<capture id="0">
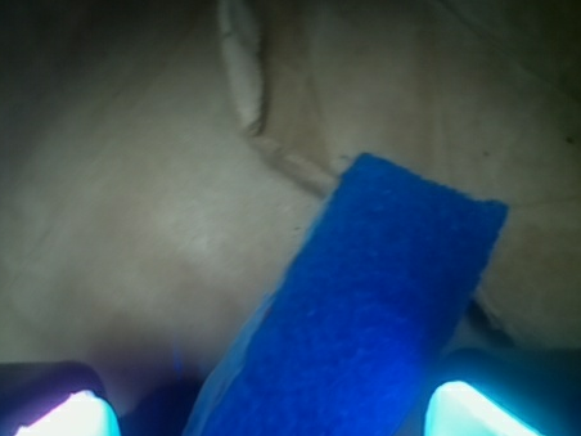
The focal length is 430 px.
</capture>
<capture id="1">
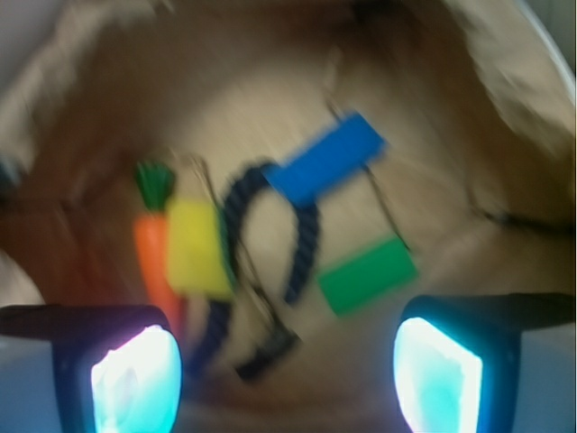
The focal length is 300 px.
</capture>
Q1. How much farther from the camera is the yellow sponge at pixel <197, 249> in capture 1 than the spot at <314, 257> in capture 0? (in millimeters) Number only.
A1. 95

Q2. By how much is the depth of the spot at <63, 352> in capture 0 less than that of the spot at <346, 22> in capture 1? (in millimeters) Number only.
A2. 96

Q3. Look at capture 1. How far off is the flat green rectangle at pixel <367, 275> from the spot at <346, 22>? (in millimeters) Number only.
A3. 168

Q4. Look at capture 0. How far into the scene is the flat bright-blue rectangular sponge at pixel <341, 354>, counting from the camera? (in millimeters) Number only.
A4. 66

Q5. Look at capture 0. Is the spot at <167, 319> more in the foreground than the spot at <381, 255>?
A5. no

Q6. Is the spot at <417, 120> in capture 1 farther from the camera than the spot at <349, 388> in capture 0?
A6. yes

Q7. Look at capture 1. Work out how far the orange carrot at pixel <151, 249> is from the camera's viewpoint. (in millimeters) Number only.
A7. 186

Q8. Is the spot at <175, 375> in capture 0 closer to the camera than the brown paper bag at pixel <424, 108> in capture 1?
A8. yes

